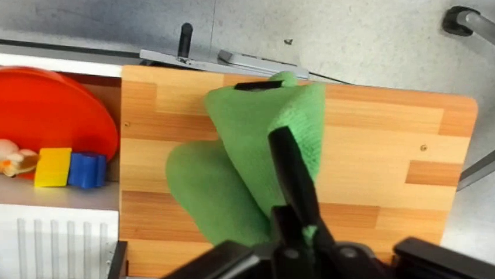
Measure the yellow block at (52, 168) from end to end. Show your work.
True span ≈ 4.9 cm
Opposite edges: (50, 186), (55, 148)
Span in the image = √((55 - 50)² + (186 - 148)²) = 38 px
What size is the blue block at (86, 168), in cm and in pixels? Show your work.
True span ≈ 4.6 cm
Opposite edges: (84, 189), (89, 152)
Span in the image = √((89 - 84)² + (189 - 152)²) = 37 px
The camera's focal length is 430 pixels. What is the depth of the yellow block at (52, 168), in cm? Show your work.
Depth = focal length · true span / span in the image = 430 · 4.9 / 38 = 55.4 cm
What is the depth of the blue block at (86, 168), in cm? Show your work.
Depth = focal length · true span / span in the image = 430 · 4.6 / 37 = 53.5 cm
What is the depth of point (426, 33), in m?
1.034
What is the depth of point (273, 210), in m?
0.171
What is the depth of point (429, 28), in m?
1.031
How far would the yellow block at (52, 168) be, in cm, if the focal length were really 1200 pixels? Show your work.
Depth = focal length · true span / span in the image = 1200 · 4.9 / 38 = 154.7 cm
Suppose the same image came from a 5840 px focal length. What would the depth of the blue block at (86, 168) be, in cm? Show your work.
Depth = focal length · true span / span in the image = 5840 · 4.6 / 37 = 726.1 cm
